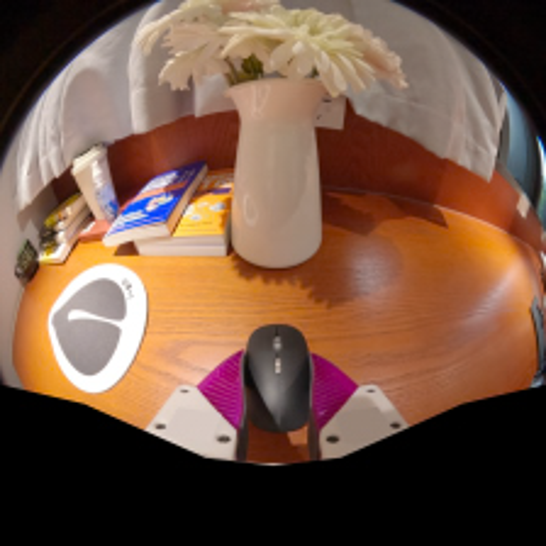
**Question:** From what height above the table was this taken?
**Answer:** Roughly 209 millimetres

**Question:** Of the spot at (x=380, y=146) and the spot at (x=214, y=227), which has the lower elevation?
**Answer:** The spot at (x=214, y=227)

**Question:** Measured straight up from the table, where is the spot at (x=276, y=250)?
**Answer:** Roughly 31 millimetres

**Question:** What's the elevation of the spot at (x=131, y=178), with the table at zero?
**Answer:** Roughly 60 millimetres

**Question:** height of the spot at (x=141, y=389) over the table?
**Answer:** Roughly 0 millimetres

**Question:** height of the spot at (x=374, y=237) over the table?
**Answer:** Roughly 0 millimetres

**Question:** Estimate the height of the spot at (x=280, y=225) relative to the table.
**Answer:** Roughly 64 millimetres

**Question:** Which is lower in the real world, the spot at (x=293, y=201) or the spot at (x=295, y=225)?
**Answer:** The spot at (x=295, y=225)

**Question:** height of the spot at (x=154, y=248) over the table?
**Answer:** Roughly 16 millimetres

